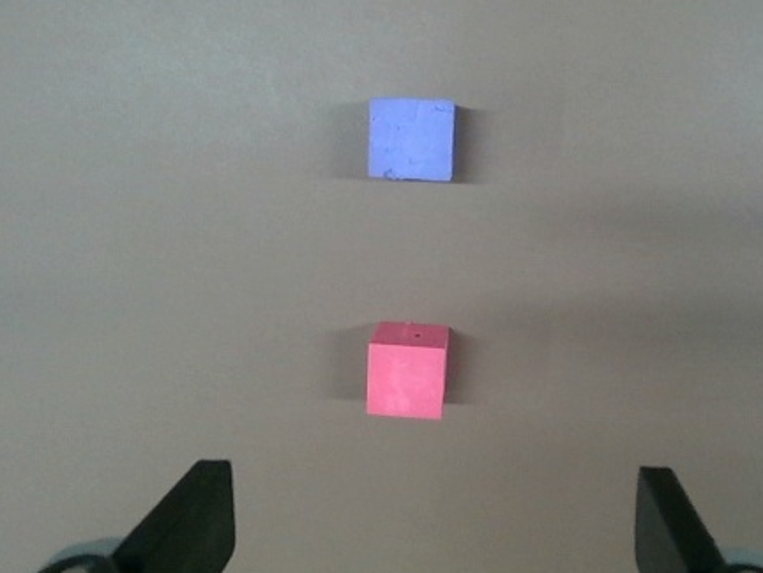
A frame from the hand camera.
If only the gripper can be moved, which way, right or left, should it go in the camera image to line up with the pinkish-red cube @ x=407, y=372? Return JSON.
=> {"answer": "left"}
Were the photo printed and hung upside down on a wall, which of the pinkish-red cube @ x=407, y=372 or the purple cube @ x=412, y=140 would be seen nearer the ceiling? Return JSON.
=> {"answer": "the pinkish-red cube"}
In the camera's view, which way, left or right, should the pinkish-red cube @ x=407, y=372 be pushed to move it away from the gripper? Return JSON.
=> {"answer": "left"}
